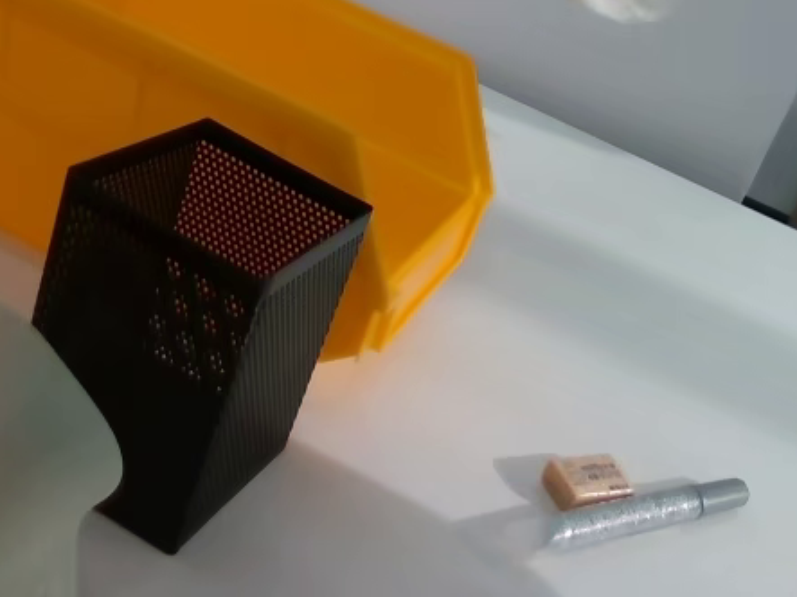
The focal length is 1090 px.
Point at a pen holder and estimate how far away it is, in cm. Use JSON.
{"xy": [202, 256], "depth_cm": 31.3}
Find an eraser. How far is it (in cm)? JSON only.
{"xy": [576, 481], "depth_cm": 44.0}
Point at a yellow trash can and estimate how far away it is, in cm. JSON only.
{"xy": [114, 29], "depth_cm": 41.1}
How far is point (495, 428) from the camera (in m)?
0.47
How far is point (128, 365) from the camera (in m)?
0.34
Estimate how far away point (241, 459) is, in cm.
36.8
